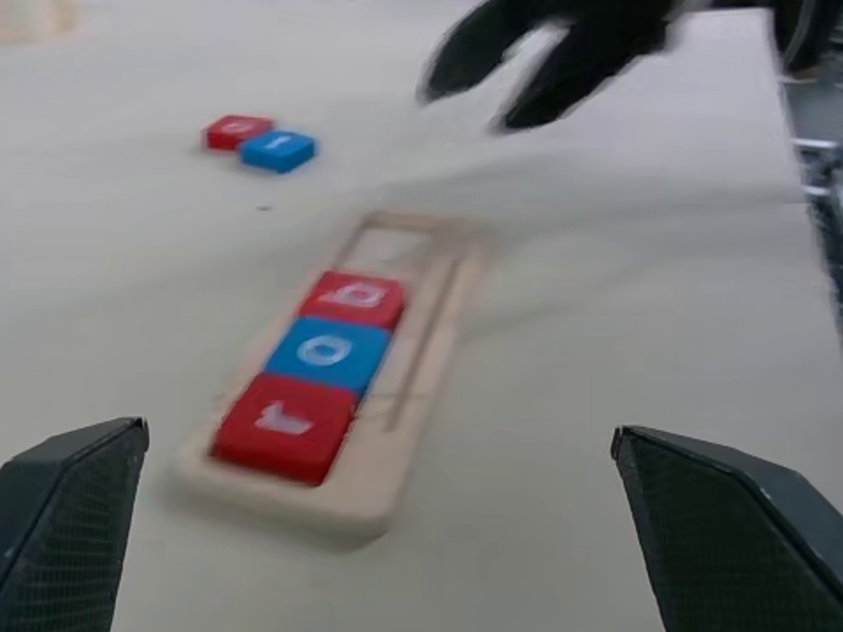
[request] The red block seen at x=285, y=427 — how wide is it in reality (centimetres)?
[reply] 3.4
